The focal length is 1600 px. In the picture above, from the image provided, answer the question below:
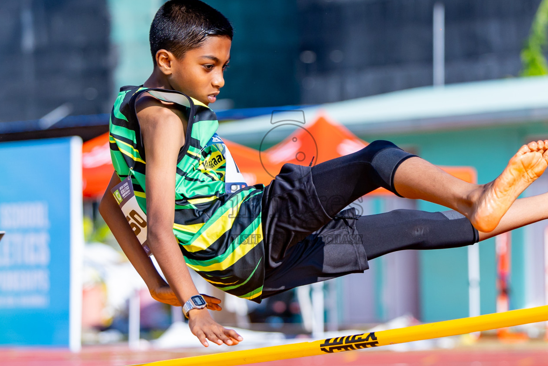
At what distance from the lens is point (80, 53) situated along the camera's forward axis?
17.3 m

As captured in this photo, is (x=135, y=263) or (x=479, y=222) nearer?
(x=479, y=222)

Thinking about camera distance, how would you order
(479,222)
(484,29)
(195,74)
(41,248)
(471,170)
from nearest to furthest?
1. (479,222)
2. (195,74)
3. (471,170)
4. (41,248)
5. (484,29)

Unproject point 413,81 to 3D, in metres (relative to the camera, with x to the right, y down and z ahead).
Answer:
(2.47, -1.79, 28.35)

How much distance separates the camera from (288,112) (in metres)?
5.57

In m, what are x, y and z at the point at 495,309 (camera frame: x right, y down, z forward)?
(2.34, 1.34, 16.88)

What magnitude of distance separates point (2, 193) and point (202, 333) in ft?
35.7

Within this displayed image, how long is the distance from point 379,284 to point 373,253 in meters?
13.0

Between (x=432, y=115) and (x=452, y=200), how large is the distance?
490 inches

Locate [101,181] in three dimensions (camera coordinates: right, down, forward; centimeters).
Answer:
(-147, -1, 1365)

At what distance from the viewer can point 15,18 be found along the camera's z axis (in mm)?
12321

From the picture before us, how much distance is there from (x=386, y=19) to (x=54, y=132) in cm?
893

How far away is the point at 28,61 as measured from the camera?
57.0ft

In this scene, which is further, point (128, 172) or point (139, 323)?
point (139, 323)

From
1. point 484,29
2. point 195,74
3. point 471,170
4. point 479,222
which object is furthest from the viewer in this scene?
point 484,29

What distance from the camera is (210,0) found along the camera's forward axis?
6.02 meters

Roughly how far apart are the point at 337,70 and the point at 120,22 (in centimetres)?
1570

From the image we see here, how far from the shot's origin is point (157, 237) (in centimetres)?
437

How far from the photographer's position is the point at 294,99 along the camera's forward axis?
10810 mm

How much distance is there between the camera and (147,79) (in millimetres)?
5134

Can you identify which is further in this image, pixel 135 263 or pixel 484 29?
pixel 484 29

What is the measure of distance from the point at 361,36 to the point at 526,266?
12.5 meters

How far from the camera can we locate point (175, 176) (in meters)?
4.46
